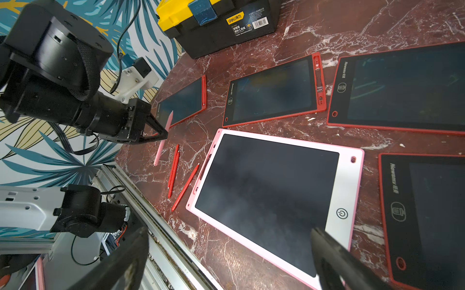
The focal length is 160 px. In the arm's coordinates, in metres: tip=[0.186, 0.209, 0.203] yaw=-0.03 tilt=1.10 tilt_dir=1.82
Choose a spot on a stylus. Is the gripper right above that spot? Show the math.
Stylus: at (161, 148)
Where the gripper would land: (291, 246)
Offset right in the image ≈ -0.288 m
Offset up in the image ≈ 0.210 m
Image right, in the arm's axes = (cos(yaw), sin(yaw)) = (cos(-0.03), sin(-0.03)) = (1.000, -0.030)
Image up, in the arm's axes = (-sin(yaw), cos(yaw)) = (0.030, 1.000)
Move = offset right × image right + offset up × image up = -0.288 × (1.000, -0.030) + 0.210 × (0.030, 1.000) = (-0.282, 0.219) m
New position = tip + move = (0.186, 0.209) + (-0.282, 0.219) = (-0.096, 0.428) m
Length of the move = √((-0.282)² + 0.219²) = 0.357 m
Lined up (within 0.02 m)? 0.357 ≥ 0.02, so no
